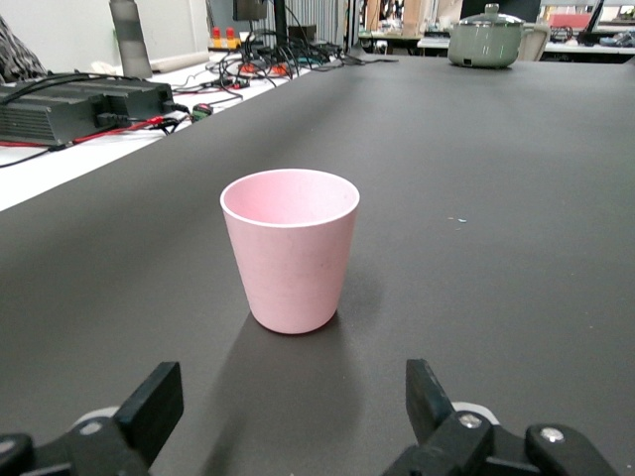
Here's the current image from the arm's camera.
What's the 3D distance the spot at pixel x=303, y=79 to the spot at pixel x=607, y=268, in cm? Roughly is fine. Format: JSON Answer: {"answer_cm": 97}
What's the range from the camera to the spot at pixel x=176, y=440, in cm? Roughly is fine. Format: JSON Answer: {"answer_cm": 18}
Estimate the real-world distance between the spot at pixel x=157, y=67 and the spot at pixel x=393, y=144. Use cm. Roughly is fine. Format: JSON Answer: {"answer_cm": 97}
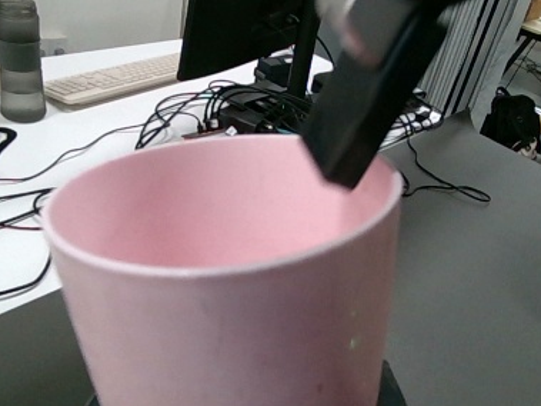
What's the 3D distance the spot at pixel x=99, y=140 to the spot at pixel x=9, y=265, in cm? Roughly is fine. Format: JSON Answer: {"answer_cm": 36}
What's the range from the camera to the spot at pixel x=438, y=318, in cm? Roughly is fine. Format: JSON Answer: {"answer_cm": 78}
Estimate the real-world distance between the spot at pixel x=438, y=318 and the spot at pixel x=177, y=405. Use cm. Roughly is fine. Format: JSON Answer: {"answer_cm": 74}
